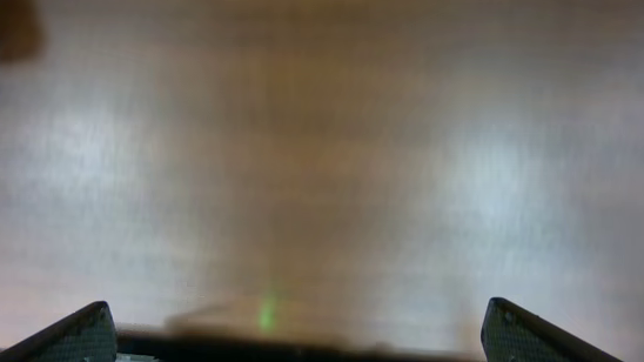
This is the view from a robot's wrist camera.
Input: How far off is the point at column 469, row 248 from whoever took this picture in mm?
Output: 276
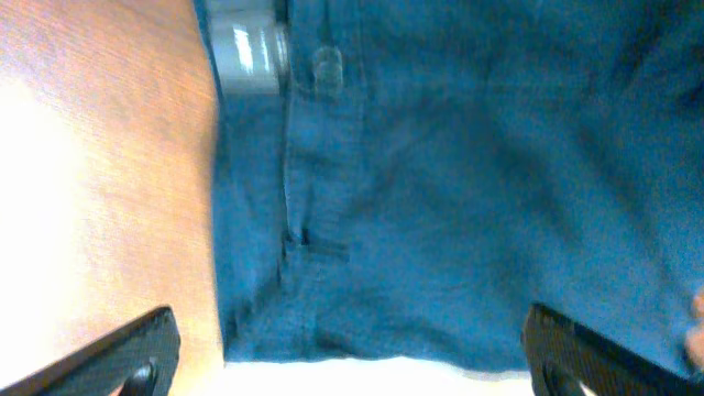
Input: How far off is the point at column 217, row 179 from whoever took this picture in mm?
Output: 207
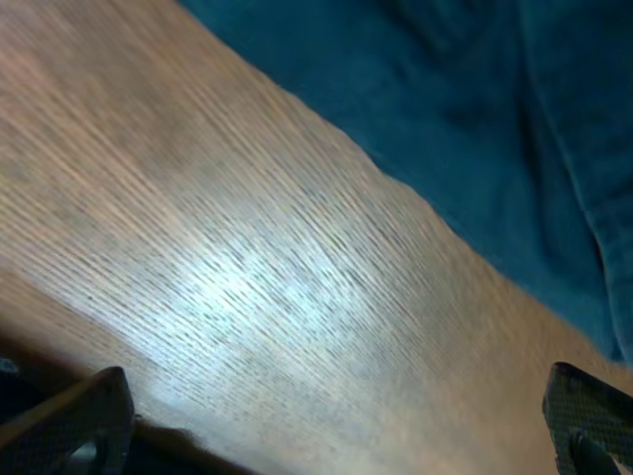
Input: How far off is the point at column 501, row 422 from whoever took this picture in mm?
Output: 201
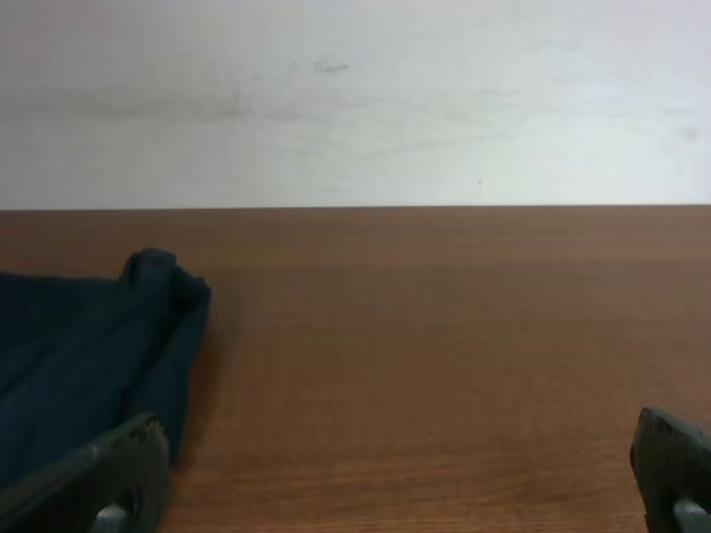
Input: How far off is the point at column 541, row 295 from whoever took this picture in mm?
Output: 437
